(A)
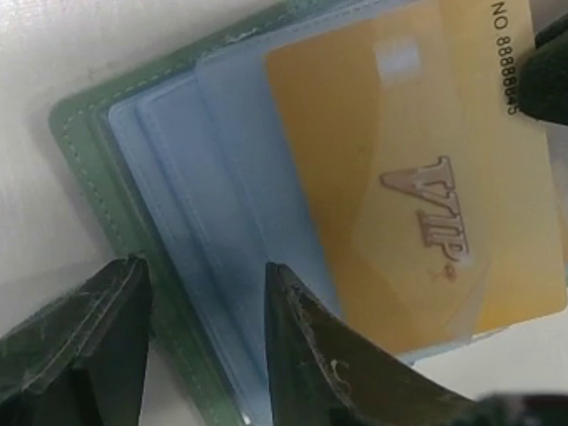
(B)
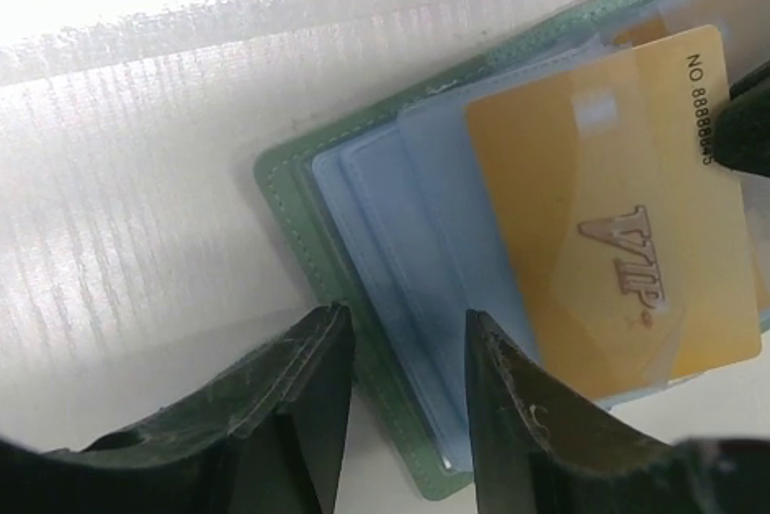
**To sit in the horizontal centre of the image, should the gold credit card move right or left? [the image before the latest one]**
left

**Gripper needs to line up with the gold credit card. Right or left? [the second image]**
right

